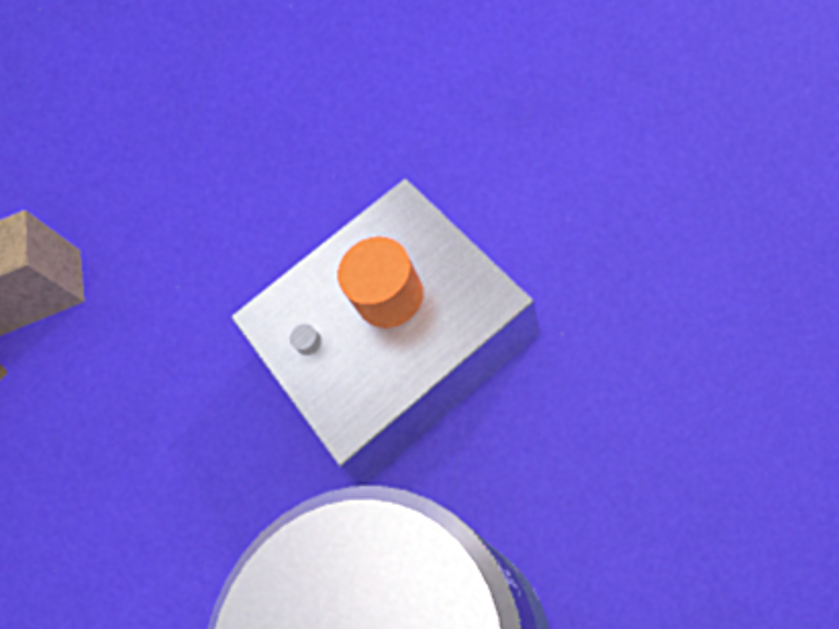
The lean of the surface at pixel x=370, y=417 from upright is 90°.
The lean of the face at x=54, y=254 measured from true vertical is 0°.
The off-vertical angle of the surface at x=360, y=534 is 90°.
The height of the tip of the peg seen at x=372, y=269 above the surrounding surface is 2.3 cm.
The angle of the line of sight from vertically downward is 28°.
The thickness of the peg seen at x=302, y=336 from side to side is 1.1 cm.
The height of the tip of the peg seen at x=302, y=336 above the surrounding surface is 0.6 cm.
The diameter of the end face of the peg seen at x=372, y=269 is 2.8 cm.
